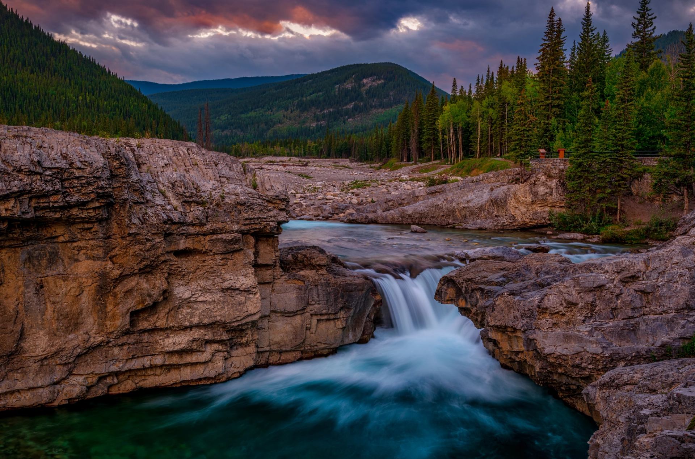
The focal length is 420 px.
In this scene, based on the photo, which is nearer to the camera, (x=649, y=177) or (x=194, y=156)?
(x=194, y=156)

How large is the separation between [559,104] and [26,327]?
5318cm

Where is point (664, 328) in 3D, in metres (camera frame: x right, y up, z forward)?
(7.04, -2.19, 9.28)

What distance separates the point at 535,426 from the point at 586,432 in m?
1.08

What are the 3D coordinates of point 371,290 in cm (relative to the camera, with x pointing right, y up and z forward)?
(83, -209, 1440)

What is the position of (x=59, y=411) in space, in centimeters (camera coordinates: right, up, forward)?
(-665, -420, 967)

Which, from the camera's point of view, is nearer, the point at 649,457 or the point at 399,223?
the point at 649,457

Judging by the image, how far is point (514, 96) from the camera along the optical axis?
2349 inches

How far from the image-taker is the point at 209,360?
11102 millimetres

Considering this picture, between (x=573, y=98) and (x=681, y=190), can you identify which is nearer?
(x=681, y=190)

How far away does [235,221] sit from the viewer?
1115cm

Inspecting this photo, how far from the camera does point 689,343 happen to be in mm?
8867

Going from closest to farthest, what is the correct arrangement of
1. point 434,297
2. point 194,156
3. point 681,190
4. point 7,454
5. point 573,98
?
1. point 7,454
2. point 194,156
3. point 434,297
4. point 681,190
5. point 573,98

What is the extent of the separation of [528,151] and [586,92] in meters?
8.94

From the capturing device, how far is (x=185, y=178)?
1096 centimetres

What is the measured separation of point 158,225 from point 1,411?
5.21 m

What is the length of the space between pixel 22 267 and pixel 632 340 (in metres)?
13.5

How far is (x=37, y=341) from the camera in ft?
30.2

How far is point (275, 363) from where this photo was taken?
12352 millimetres

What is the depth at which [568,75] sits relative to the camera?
173ft

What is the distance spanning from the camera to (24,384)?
9.24m

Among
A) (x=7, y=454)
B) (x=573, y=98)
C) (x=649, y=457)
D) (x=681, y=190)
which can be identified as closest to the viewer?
(x=649, y=457)

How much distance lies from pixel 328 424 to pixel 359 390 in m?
1.62
